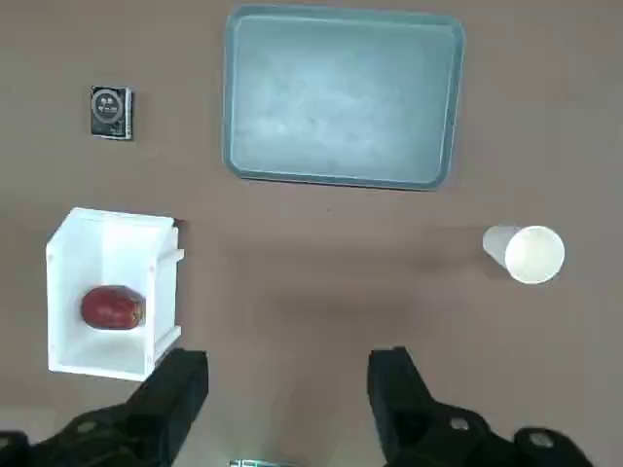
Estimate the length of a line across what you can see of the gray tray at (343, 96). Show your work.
Physical span ≈ 35.1 cm
Edge pixels: (225, 88), (456, 104)
Span in the image = √((456 - 225)² + (104 - 88)²) = 232 px
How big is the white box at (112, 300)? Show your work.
Physical span ≈ 24.1 cm
Edge pixels: (110, 376), (116, 212)
Span in the image = √((116 - 110)² + (376 - 212)²) = 164 px
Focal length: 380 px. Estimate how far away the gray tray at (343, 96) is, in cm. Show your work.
Depth = focal length × physical span / span in the image = 380 × 35.1 / 232 = 57.5 cm
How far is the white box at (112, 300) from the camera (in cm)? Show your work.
Depth = focal length × physical span / span in the image = 380 × 24.1 / 164 = 55.8 cm
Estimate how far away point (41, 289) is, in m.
0.639
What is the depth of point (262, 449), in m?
0.678
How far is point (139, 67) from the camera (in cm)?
57.2
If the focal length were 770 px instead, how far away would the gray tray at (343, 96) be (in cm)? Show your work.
Depth = focal length × physical span / span in the image = 770 × 35.1 / 232 = 116.5 cm
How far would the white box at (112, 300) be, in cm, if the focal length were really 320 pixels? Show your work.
Depth = focal length × physical span / span in the image = 320 × 24.1 / 164 = 47.0 cm
